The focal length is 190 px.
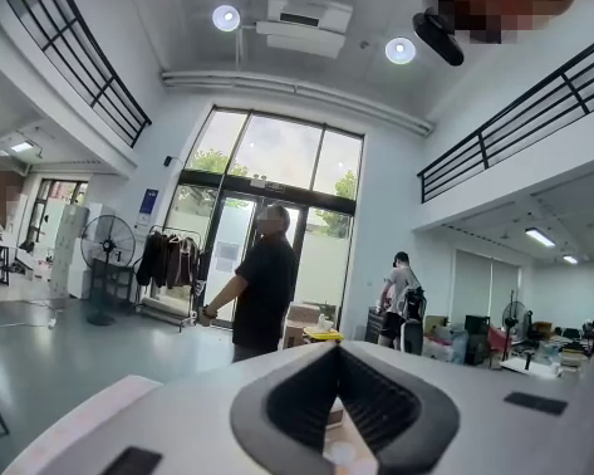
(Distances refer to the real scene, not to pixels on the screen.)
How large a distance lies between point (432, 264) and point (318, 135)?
3714 millimetres

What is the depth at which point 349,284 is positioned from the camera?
310.7 cm

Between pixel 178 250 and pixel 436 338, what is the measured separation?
4.792 meters

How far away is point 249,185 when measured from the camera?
356.7cm

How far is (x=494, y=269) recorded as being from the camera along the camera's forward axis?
323.5 centimetres

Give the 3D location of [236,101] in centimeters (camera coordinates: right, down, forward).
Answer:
(-145.1, -304.2, 379.5)

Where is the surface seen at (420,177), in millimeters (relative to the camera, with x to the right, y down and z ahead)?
(2639, -1359, 3500)

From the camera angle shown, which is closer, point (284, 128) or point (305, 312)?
point (305, 312)

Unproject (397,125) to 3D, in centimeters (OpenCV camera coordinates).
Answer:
(215.4, -259.2, 353.3)

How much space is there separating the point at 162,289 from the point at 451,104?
22.518ft

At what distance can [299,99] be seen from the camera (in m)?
3.721

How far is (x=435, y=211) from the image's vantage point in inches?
106.44

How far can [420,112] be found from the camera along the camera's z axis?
340.6 centimetres

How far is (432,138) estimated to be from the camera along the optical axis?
10.572 feet

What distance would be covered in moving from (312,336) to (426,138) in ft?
15.287

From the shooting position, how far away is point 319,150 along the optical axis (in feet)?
12.536

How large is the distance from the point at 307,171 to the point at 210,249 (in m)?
2.358

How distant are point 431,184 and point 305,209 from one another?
8.438ft

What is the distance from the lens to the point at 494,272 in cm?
322.8

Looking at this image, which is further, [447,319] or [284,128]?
[284,128]
